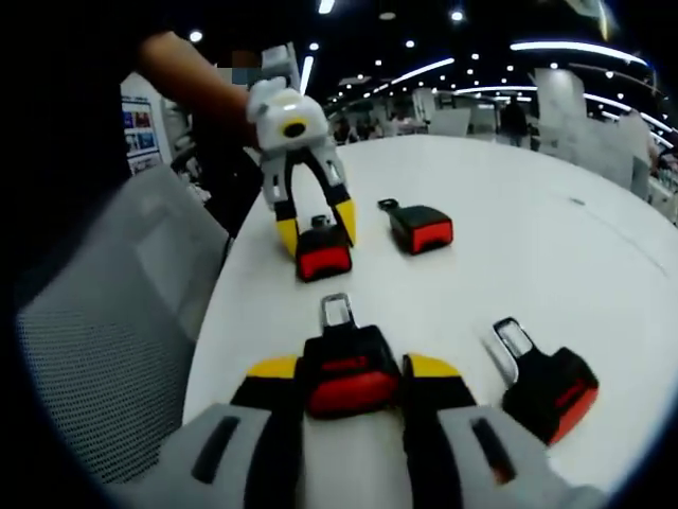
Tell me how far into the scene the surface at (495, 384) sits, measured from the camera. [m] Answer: It's 0.093 metres away.
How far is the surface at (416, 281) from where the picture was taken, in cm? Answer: Approximately 18.0 centimetres.
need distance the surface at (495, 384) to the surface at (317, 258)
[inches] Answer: 6.6 inches or so.
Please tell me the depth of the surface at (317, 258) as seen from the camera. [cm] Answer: Estimated at 19.8 centimetres.
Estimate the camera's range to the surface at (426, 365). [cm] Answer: That's 9.5 centimetres.
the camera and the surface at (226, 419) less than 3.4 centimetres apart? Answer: No.
